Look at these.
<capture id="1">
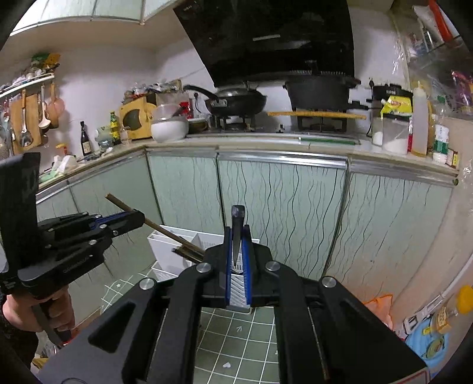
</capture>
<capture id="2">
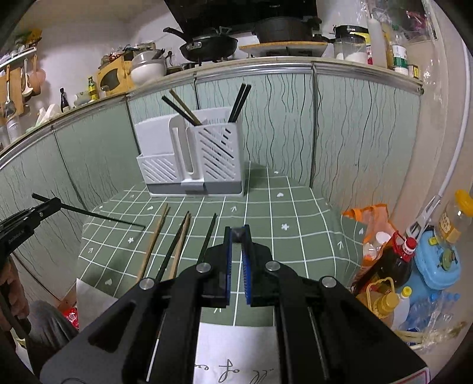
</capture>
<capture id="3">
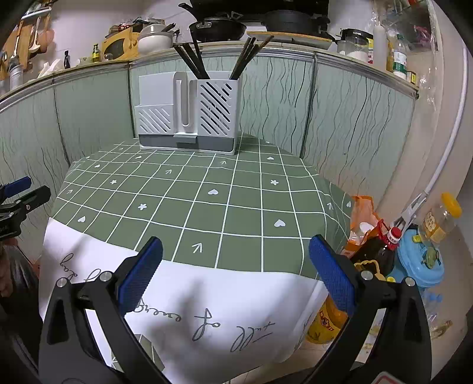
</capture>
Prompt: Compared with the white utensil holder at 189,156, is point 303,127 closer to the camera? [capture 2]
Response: No.

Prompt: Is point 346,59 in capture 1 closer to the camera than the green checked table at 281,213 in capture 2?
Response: No.

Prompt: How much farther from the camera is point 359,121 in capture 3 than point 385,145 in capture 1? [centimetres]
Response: 10.6 cm.

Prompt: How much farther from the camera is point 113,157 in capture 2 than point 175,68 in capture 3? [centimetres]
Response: 13.0 cm.

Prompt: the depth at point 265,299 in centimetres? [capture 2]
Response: Around 6.7 cm.

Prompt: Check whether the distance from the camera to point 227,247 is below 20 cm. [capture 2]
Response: Yes.

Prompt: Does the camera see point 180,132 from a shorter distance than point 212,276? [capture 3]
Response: No.

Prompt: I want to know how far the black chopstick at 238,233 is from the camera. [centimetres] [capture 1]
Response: Around 11.4 cm.

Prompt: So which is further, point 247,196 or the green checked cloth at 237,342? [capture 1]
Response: Point 247,196.

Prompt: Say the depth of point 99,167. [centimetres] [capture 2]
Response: Around 71.0 cm.

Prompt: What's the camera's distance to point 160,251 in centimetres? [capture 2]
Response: Around 28.5 cm.

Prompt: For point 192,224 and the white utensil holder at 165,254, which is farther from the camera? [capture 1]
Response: Point 192,224.

